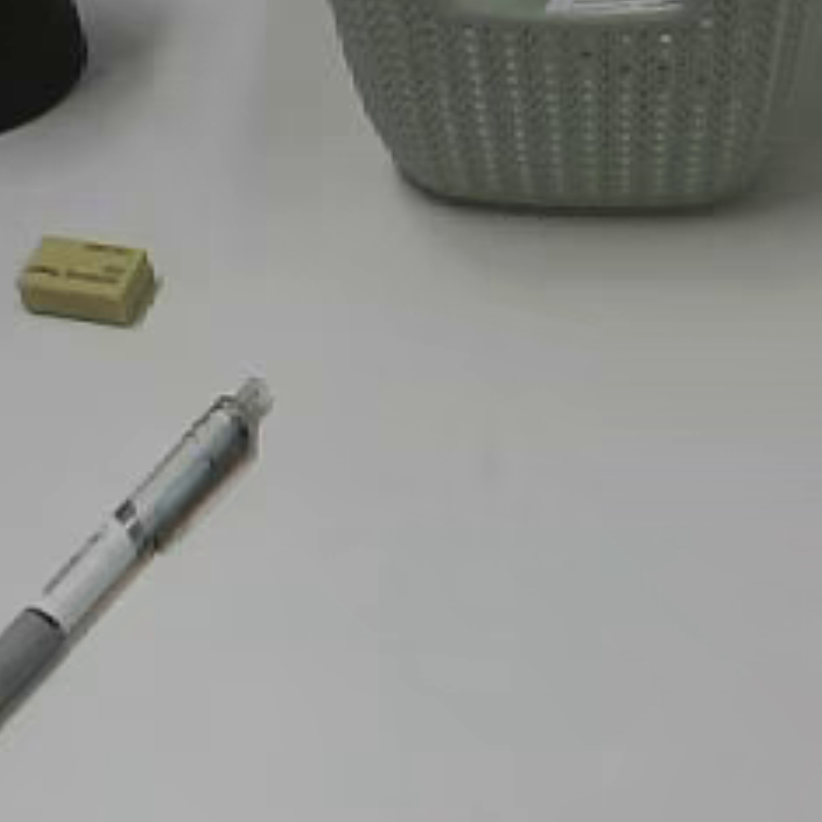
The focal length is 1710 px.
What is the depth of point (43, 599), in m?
0.42
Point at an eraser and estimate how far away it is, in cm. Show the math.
Pixel: (78, 278)
Opposite edges: (21, 270), (152, 292)
Apparent size = √((152 − 21)² + (292 − 270)²) = 133 px
Physical size ≈ 3.7 cm
Depth = focal length × physical size ÷ apparent size = 1710 × 3.7 ÷ 133 = 47.6 cm
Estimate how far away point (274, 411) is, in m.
0.47
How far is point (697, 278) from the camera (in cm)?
50.1
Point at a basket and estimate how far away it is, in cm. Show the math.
Pixel: (543, 57)
Opposite edges: (341, 33), (820, 33)
Apparent size = 820 − 341 = 479 px
Physical size ≈ 13.4 cm
Depth = focal length × physical size ÷ apparent size = 1710 × 13.4 ÷ 479 = 47.8 cm
